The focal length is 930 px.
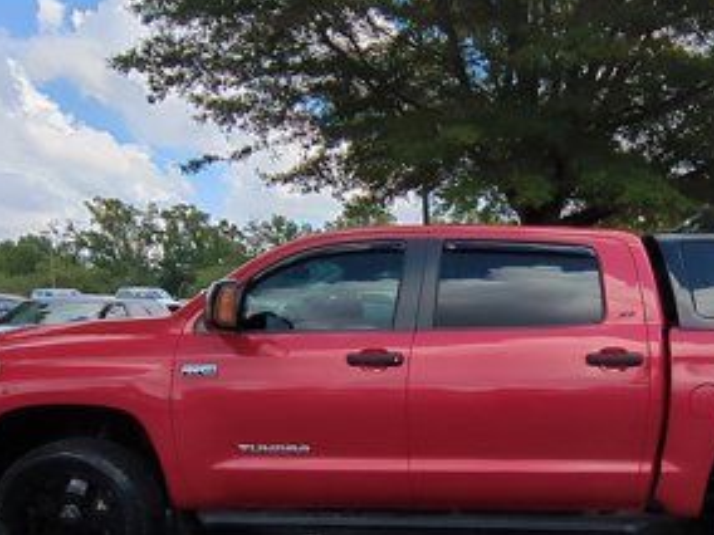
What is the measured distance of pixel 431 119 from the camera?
1275 centimetres

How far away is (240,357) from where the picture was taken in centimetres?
487

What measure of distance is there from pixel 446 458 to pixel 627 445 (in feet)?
3.01

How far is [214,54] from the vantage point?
50.3ft

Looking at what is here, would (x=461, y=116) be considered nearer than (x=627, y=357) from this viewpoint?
No

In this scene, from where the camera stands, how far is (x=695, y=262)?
4723mm

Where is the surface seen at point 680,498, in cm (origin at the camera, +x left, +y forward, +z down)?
(-162, 440, 116)

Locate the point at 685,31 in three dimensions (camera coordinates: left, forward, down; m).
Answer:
(-4.22, 11.94, -3.03)

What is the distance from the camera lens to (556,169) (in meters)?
12.7

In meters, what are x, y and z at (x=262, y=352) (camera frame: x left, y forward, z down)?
(0.46, 4.84, 0.44)

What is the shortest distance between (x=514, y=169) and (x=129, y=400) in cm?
811

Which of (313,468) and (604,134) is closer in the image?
(313,468)

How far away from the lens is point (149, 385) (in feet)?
16.2

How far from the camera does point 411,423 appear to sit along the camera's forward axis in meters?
4.63

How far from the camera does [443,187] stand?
1429 centimetres

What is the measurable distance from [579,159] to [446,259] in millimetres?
7572

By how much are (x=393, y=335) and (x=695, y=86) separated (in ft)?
28.8

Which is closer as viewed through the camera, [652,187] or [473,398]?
[473,398]

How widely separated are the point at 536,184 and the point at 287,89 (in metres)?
5.09

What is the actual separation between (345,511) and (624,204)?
8620mm

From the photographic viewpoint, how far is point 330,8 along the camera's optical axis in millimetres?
13861
